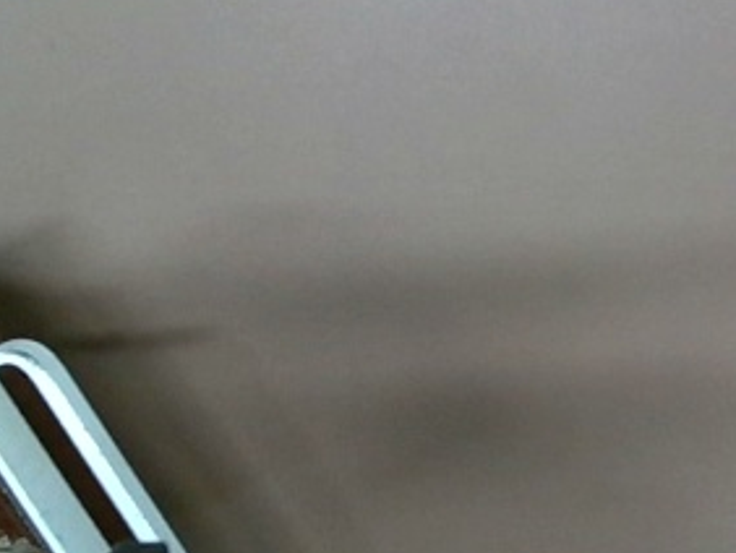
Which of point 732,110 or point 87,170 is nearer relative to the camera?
point 732,110

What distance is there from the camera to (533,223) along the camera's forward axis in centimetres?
54.6

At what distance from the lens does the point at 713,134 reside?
51.7 centimetres

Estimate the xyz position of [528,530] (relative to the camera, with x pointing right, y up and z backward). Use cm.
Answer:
(9.5, -14.7, -59.5)

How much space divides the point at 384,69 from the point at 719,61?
0.177 metres

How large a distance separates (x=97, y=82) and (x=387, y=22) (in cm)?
15.9

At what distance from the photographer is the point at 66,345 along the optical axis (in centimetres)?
60.8

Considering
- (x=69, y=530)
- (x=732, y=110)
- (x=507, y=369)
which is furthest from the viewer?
(x=507, y=369)

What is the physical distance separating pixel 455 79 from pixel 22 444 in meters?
0.266

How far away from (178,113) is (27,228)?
10.8 cm

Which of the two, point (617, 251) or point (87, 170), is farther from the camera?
point (87, 170)

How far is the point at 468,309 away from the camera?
0.565m

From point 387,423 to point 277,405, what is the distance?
6.3 centimetres

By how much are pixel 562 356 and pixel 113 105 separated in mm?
279

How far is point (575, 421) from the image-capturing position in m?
0.573

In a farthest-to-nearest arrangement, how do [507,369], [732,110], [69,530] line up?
[507,369]
[732,110]
[69,530]

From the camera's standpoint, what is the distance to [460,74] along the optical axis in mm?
531

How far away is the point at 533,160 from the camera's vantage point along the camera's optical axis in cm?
53.7

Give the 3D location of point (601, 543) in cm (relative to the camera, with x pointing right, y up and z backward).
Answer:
(13.7, -15.6, -59.0)

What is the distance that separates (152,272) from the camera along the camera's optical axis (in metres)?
0.588

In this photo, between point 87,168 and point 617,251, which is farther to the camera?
point 87,168

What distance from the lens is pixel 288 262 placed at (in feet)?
1.883

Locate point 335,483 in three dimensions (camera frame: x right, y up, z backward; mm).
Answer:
(-16, -118, -605)
